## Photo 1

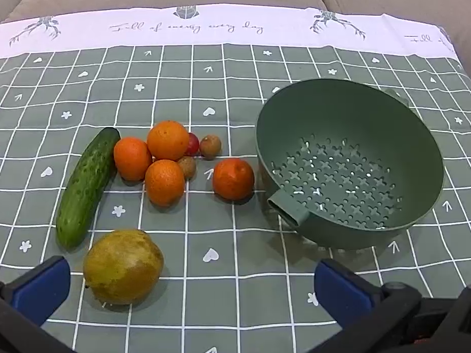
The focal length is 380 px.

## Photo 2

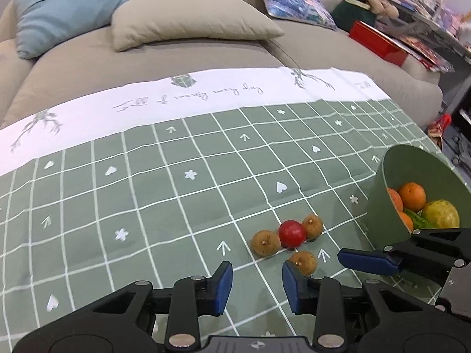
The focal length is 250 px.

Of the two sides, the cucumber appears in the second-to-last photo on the left.
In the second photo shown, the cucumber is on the right.
